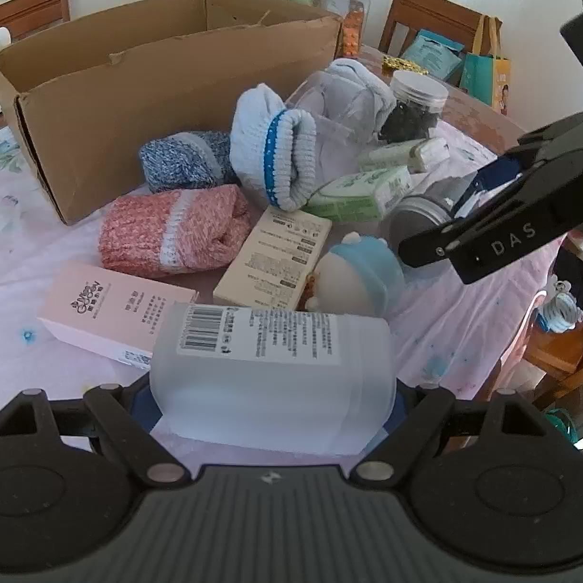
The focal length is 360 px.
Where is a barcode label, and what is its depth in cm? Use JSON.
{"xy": [203, 320], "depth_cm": 11.9}
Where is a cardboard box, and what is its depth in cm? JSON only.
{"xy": [97, 85], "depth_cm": 16.7}
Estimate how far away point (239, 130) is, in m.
0.205
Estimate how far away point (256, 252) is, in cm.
19.1
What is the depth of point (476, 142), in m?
0.349
